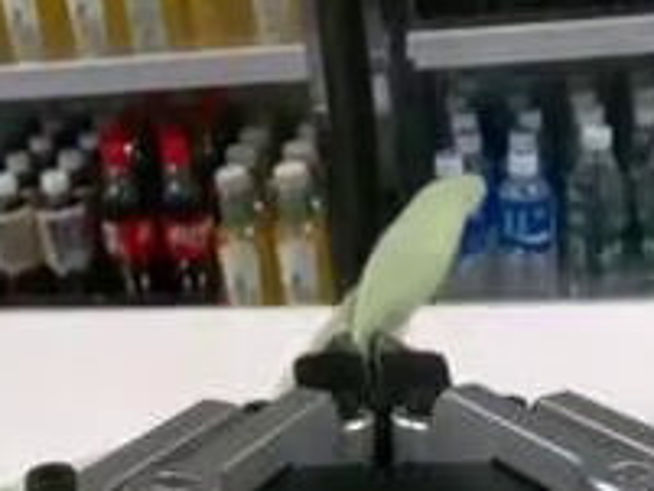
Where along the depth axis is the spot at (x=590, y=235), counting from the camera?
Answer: About 4.0 feet.
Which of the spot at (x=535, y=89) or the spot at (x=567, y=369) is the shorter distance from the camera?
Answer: The spot at (x=567, y=369).
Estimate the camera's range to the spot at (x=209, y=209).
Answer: About 4.3 feet.
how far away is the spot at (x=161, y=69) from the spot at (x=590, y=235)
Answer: About 1.7 feet.
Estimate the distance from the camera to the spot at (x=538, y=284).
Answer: About 4.1 feet.
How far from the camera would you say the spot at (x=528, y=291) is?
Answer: About 4.2 feet.
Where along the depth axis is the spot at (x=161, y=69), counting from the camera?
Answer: About 4.0 feet.
